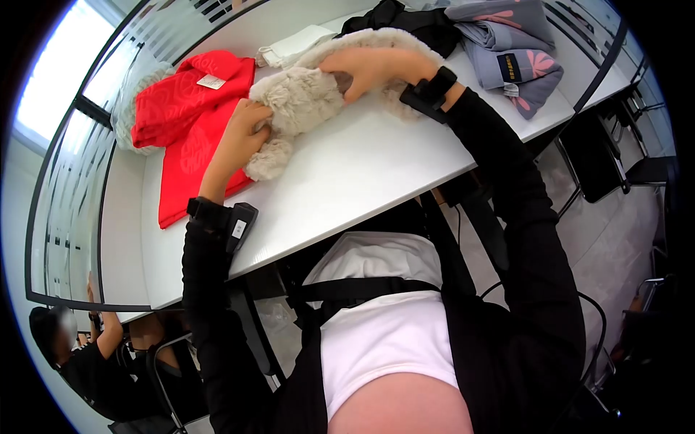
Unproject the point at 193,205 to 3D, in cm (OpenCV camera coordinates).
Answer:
(-18.8, -1.2, 23.7)

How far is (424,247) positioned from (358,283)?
14.6cm

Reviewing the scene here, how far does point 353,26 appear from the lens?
308 millimetres

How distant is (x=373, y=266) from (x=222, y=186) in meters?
0.240

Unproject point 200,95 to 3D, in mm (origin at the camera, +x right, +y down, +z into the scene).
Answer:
(-281, -237, 329)

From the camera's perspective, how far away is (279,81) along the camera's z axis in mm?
245

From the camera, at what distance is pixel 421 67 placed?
191 millimetres

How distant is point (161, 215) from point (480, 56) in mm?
660

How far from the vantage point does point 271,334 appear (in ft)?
3.044

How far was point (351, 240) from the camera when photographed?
14.44 inches

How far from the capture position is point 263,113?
0.256 metres

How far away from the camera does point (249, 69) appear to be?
1.139ft

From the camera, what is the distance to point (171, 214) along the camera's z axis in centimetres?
33.9

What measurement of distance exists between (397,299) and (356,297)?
0.060 metres

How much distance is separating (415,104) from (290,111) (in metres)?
0.162

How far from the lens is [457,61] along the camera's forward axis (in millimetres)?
298

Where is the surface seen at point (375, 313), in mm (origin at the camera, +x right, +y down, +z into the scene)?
(42, 123, 257)
